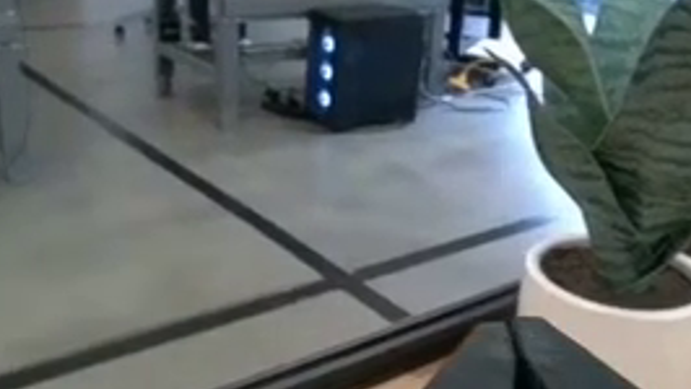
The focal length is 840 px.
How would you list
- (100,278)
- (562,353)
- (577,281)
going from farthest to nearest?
(100,278) > (577,281) > (562,353)

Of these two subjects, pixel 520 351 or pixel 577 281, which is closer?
pixel 520 351

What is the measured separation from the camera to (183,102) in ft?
12.157

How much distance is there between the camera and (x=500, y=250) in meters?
2.498

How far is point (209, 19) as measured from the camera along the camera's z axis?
3636mm

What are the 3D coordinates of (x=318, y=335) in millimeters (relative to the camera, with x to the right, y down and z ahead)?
(-58, 334, 1997)

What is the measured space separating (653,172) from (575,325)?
0.079m

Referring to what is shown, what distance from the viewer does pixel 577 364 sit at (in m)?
0.088

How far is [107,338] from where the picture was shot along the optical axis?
1966 mm

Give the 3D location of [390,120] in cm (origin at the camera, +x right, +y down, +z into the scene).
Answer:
(20.1, -31.0, 356.1)

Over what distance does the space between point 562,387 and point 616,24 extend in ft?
1.128

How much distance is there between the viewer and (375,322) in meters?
2.069

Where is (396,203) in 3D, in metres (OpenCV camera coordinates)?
(0.175, 0.031, 2.783)

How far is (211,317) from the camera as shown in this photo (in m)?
2.058

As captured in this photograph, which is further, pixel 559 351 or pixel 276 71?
pixel 276 71

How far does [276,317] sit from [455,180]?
1164 millimetres

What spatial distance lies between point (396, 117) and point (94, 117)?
1.202 meters

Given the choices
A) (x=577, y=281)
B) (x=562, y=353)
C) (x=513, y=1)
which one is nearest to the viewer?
(x=562, y=353)

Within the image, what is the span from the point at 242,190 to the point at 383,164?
577 millimetres

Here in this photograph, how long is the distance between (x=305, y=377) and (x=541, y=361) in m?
0.338

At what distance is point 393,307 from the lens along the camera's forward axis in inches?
84.43

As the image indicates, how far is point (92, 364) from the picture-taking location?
1876 mm

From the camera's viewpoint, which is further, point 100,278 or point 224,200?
point 224,200
